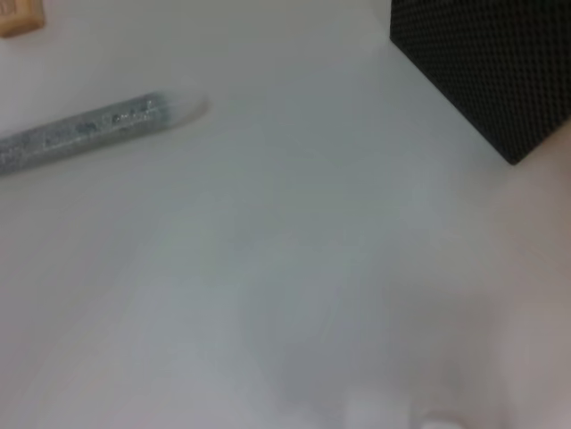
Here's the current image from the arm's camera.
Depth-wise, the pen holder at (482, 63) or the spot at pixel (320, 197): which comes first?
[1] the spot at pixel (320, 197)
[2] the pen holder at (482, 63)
2
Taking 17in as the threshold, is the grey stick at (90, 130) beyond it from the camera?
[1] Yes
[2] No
2
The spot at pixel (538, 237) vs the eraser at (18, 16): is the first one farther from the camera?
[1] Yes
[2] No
2
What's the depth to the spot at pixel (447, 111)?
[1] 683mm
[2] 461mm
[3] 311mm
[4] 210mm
4
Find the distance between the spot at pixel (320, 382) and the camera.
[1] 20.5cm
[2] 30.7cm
1
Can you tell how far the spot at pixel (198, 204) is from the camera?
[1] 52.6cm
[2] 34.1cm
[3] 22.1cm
3
